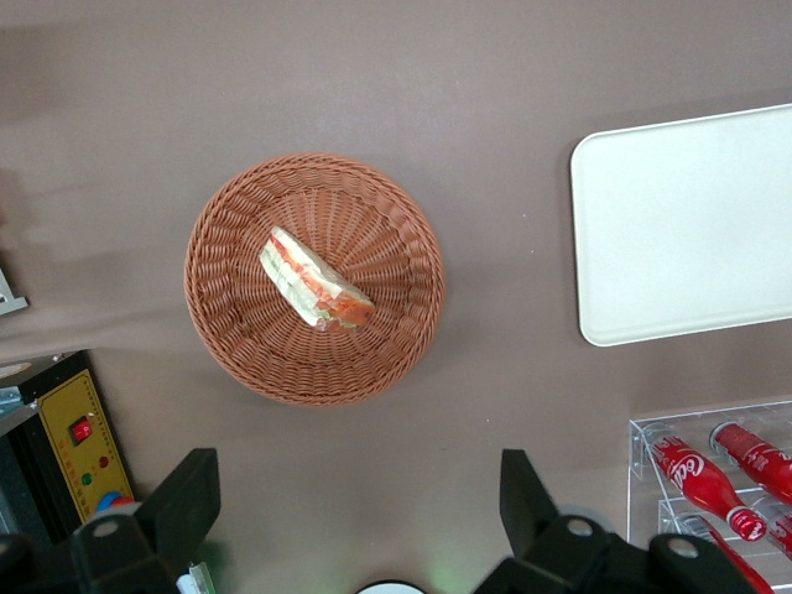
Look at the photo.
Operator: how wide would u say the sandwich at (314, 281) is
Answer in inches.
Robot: approximately 2.2 in
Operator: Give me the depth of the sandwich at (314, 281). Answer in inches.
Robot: approximately 19.3 in
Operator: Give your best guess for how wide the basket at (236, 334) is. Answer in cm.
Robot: approximately 29.3 cm
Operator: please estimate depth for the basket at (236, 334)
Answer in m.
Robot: approximately 0.591 m
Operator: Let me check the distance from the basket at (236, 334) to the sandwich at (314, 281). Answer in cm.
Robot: approximately 16.4 cm
